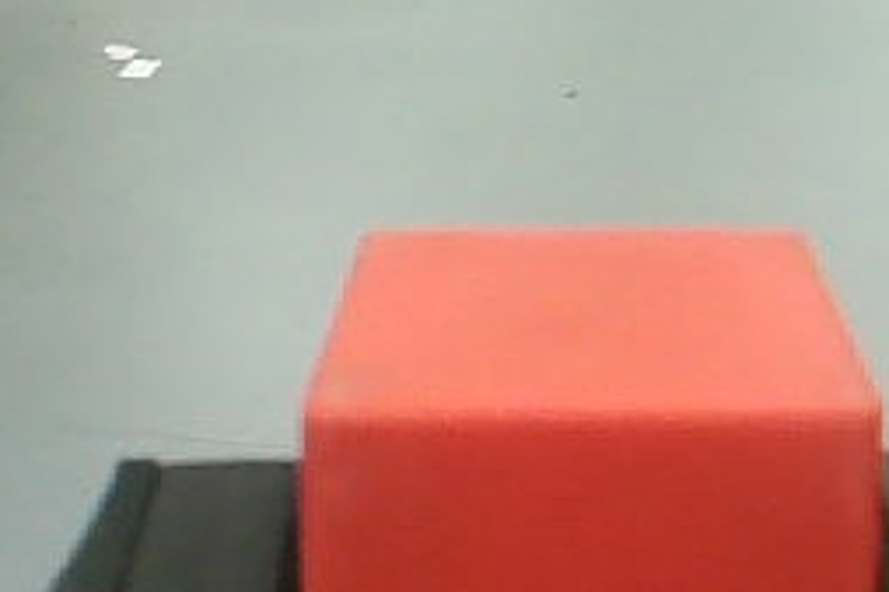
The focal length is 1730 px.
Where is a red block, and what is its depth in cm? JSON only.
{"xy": [593, 460], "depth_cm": 9.5}
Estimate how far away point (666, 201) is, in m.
2.160
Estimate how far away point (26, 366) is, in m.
1.876
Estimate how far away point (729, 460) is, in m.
0.095
